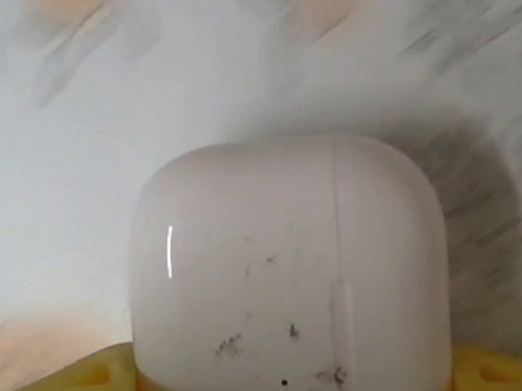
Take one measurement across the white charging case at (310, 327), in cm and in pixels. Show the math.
Real size ~ 4.1 cm
Edges: (133, 327), (448, 327)
Apparent size = 448 - 133 = 315 px
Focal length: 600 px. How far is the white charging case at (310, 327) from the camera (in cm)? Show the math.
Distance = focal length * real size / apparent size = 600 * 4.1 / 315 = 7.8 cm
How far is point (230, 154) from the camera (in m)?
0.080
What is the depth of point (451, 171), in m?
0.094
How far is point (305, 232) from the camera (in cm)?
7.3
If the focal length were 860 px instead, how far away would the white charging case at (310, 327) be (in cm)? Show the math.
Distance = focal length * real size / apparent size = 860 * 4.1 / 315 = 11.2 cm
